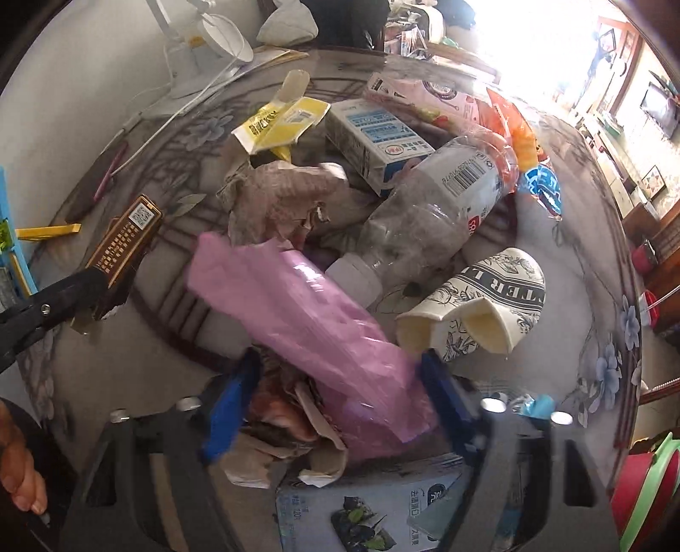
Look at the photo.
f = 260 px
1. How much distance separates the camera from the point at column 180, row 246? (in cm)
The camera is 18.7 centimetres from the point at column 180, row 246.
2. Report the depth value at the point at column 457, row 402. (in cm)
It's 7.3 centimetres away.
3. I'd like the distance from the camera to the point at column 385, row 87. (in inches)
7.5 inches.
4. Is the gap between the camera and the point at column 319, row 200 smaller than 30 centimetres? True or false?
True
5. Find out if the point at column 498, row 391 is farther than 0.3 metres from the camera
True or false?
False
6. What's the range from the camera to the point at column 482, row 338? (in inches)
Maybe 4.1 inches.
